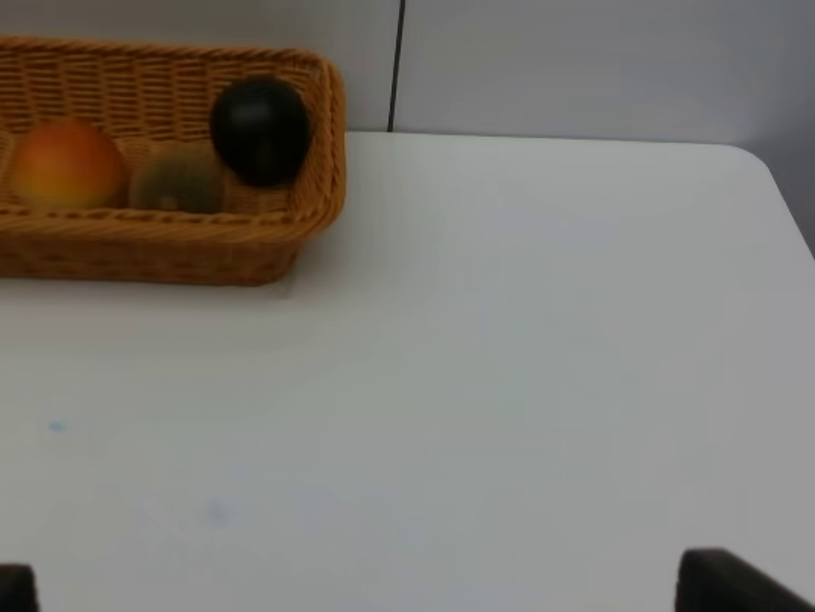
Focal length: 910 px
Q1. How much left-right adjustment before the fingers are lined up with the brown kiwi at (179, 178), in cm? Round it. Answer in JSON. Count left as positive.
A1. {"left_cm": 8}

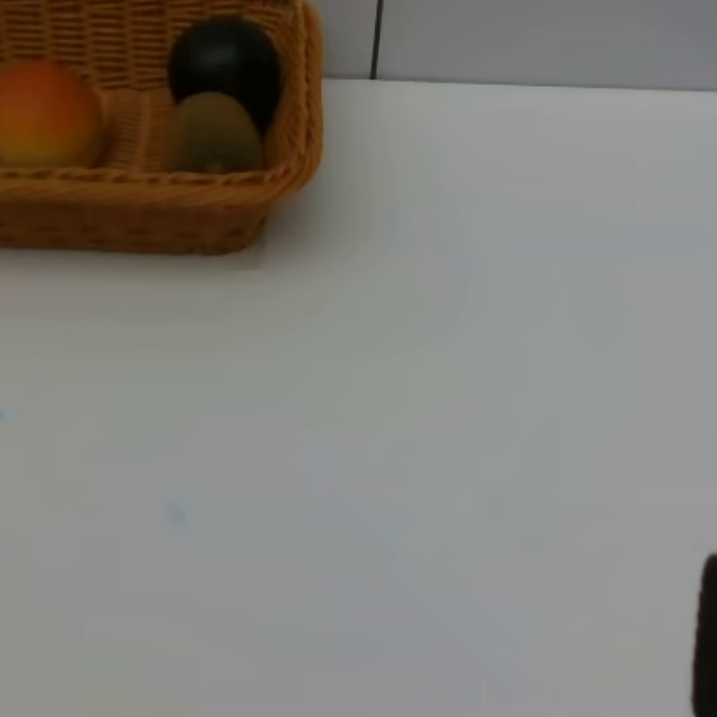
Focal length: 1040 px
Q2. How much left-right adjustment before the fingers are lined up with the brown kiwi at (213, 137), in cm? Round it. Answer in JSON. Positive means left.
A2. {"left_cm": 4}

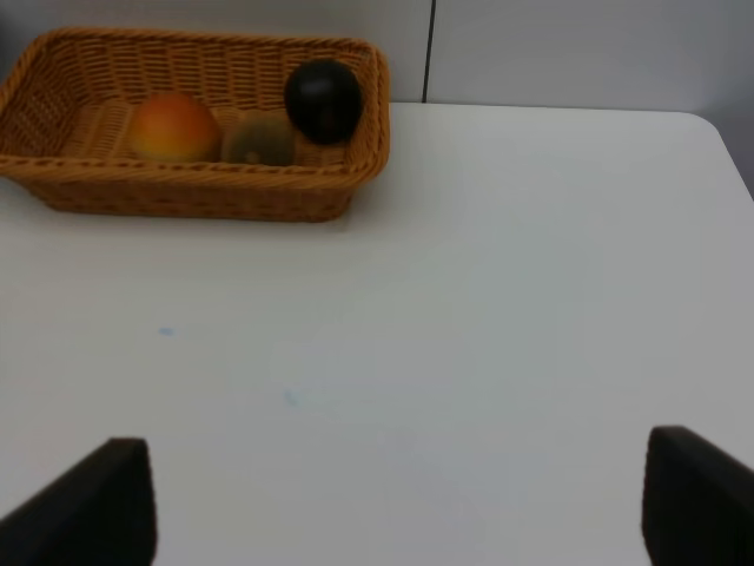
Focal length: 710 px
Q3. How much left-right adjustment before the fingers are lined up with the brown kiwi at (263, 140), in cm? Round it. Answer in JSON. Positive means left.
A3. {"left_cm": 8}

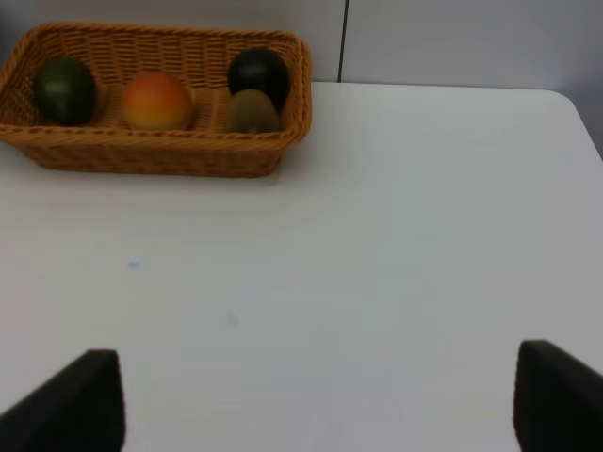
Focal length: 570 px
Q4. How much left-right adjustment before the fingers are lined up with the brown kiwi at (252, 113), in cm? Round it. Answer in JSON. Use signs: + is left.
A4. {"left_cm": 4}

